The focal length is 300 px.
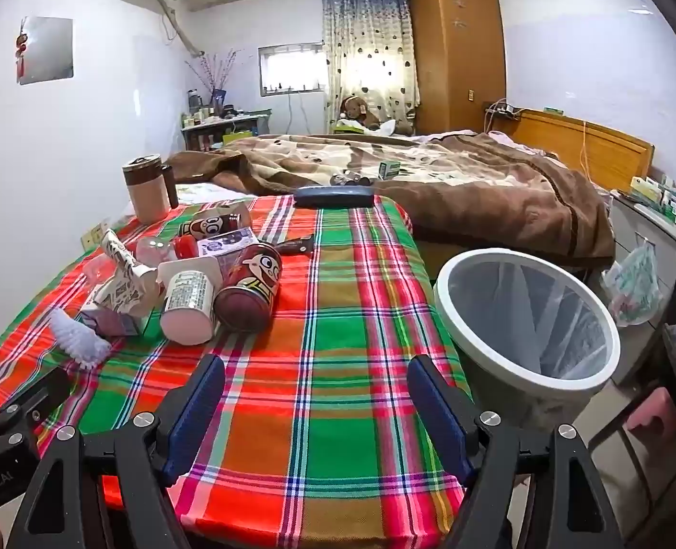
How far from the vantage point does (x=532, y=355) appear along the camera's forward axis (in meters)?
0.356

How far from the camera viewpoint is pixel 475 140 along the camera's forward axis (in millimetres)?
1607

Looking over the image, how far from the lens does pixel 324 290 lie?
0.297 metres

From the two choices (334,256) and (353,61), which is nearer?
(334,256)

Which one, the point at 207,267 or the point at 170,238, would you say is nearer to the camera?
the point at 207,267

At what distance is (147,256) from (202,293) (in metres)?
0.108

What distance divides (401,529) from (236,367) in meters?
0.165

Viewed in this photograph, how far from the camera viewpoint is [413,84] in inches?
88.37

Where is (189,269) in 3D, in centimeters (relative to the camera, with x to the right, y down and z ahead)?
(-13.4, -0.5, 24.3)

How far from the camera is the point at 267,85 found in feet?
7.624

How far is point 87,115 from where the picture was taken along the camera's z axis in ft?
3.182

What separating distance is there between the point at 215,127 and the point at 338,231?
2.449 metres

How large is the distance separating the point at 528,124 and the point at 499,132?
22.8 cm

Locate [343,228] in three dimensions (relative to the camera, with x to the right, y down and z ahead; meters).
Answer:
(0.009, -0.067, 0.428)

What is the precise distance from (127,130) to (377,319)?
1.987 meters

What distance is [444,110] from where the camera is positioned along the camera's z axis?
186.7 centimetres

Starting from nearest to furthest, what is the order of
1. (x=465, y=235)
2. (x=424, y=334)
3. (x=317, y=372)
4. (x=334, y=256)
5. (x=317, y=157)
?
1. (x=317, y=372)
2. (x=424, y=334)
3. (x=334, y=256)
4. (x=465, y=235)
5. (x=317, y=157)

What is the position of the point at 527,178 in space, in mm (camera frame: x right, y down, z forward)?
(739, -372, 933)

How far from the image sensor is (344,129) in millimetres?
2368

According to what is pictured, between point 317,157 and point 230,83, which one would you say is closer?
point 317,157

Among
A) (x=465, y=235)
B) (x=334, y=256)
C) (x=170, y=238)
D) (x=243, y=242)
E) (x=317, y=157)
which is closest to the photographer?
(x=243, y=242)

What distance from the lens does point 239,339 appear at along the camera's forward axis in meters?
0.238

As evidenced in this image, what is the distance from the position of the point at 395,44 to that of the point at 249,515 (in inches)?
119.84
